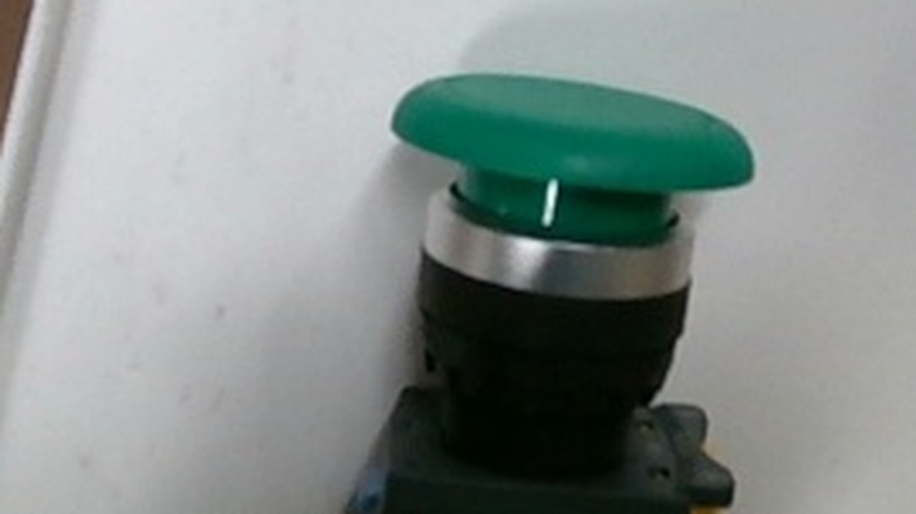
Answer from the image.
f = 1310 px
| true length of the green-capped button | 35 mm |
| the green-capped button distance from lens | 129 mm |
